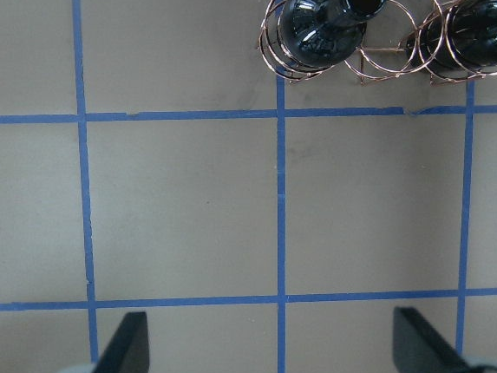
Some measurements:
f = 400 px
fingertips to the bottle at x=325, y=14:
22.5 centimeters
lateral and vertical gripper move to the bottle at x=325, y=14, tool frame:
right by 5.2 centimeters and up by 15.6 centimeters
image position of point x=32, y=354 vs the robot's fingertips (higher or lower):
lower
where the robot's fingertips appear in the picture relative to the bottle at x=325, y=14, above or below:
below
